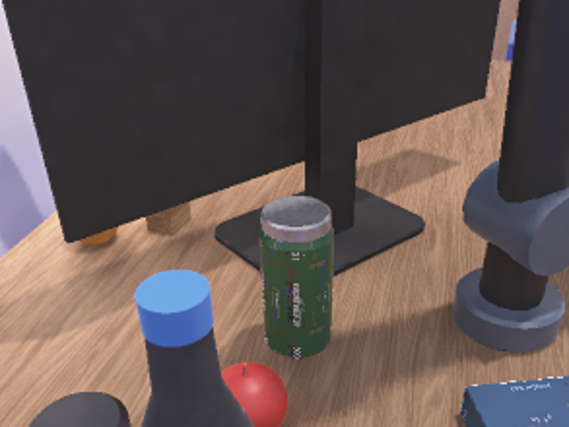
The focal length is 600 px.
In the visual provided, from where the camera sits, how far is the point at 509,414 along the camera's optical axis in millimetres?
435

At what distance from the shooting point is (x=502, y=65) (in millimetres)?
1363

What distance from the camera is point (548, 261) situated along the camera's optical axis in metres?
0.498

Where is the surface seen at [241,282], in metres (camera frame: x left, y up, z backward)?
(0.046, -0.075, -0.649)

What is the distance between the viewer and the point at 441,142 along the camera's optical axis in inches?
38.62

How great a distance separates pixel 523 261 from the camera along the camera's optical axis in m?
0.494

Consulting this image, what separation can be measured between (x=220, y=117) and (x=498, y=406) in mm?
353

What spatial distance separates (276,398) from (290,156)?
29.8 cm

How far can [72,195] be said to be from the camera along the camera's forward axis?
0.517 meters

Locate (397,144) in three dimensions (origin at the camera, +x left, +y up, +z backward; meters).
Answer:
(-0.180, 0.108, -0.978)

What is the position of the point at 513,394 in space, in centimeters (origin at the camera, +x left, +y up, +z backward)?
(-17.6, -13.9, -45.2)

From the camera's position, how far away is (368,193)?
80.7 cm

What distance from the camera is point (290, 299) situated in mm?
502

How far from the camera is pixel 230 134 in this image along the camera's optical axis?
59.8 cm
